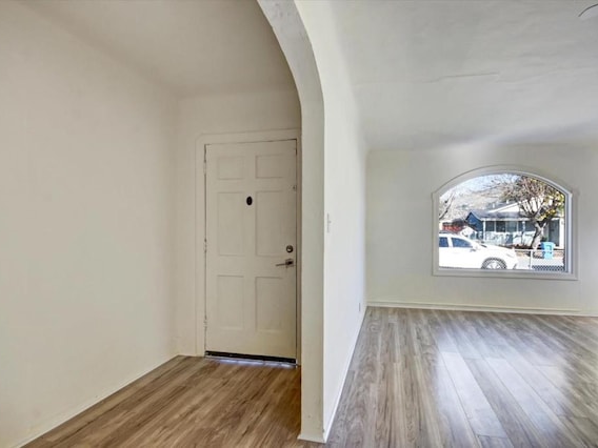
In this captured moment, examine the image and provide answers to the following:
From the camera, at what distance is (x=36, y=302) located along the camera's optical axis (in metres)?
2.12

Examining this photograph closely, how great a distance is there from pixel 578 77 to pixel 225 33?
2.80 meters

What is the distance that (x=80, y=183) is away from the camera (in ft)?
7.95

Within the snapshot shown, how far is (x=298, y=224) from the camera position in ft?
10.3

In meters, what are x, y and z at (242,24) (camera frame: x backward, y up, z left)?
(-2.13, 1.24, 0.35)

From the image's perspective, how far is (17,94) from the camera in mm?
2029

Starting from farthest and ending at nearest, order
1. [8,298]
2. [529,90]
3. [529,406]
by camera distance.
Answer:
[529,90]
[529,406]
[8,298]

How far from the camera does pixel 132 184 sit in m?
2.88

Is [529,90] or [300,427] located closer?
[300,427]

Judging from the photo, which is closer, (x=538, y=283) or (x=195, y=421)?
(x=195, y=421)

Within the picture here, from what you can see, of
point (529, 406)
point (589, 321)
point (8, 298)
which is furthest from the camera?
point (589, 321)

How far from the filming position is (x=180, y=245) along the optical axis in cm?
344

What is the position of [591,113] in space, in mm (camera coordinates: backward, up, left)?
(-3595, 1185, -3118)

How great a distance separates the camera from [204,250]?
339 centimetres

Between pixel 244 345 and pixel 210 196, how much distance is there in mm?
1488

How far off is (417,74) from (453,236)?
334 centimetres

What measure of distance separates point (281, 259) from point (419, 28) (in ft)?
6.90

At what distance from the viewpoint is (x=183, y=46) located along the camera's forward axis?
2.44m

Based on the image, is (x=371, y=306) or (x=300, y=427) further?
(x=371, y=306)

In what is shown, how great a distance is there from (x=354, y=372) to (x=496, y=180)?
3.90 m

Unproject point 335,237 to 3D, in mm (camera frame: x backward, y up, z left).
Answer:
(-2402, -92, -257)

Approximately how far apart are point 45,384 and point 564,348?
462 centimetres

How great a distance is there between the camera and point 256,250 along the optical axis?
3.28 meters
